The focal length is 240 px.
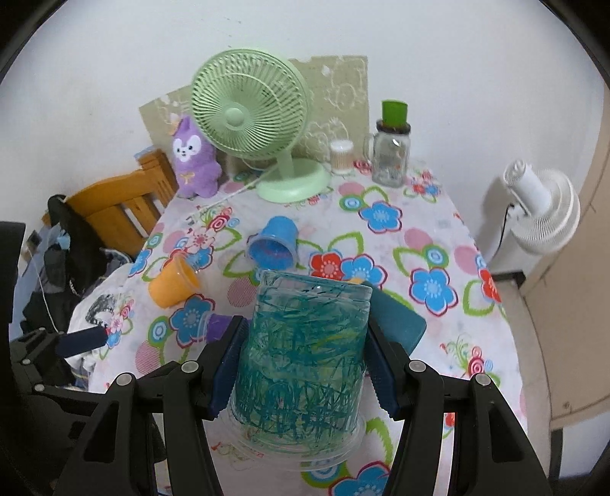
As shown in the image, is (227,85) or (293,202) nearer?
(227,85)

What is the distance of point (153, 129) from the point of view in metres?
0.48

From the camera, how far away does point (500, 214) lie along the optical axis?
657mm

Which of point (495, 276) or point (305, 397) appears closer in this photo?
point (305, 397)

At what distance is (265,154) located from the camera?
389 millimetres

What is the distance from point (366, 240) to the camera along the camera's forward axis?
15.37 inches

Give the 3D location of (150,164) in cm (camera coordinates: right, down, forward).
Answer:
(-43.1, -27.4, 52.2)

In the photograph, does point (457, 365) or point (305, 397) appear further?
point (457, 365)

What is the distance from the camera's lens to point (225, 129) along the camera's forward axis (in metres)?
0.33

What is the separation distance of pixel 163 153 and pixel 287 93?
47.3 centimetres

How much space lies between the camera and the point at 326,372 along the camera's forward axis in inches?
3.34

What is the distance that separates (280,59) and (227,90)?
0.09 meters

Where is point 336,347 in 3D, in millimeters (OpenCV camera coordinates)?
(13, 34, 89)

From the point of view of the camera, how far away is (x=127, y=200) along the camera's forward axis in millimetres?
625

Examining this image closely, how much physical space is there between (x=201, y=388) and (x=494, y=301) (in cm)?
39.7

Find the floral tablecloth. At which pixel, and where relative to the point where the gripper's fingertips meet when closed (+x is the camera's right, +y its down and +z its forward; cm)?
(450, 336), offset (19.9, 6.5, 13.2)

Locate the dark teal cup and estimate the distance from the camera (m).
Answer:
(397, 321), 0.239 m

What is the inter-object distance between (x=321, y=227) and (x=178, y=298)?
0.28m

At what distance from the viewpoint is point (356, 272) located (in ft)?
1.15

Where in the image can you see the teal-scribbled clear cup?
(301, 359)
